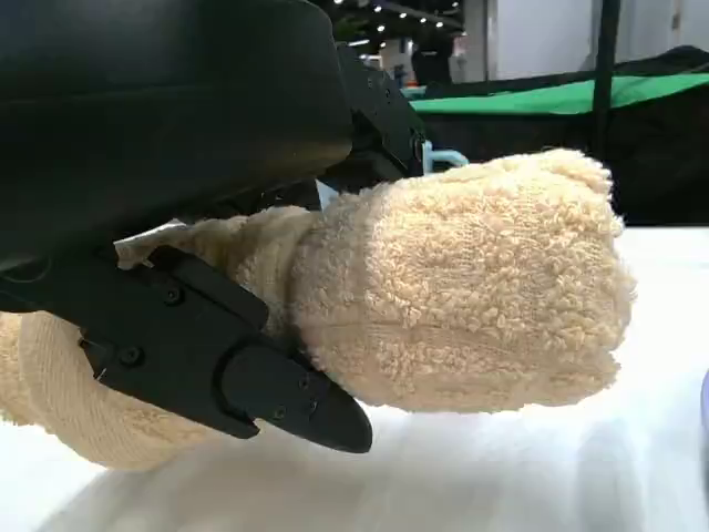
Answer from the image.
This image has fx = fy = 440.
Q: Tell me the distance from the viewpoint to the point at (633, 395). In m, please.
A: It's about 0.18 metres away.
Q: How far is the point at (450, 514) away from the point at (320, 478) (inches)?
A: roughly 2 inches
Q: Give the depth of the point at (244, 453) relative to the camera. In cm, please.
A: I'd say 18 centimetres.
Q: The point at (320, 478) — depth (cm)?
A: That's 16 centimetres.
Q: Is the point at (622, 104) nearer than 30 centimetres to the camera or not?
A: No
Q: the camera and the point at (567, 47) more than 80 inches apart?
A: No
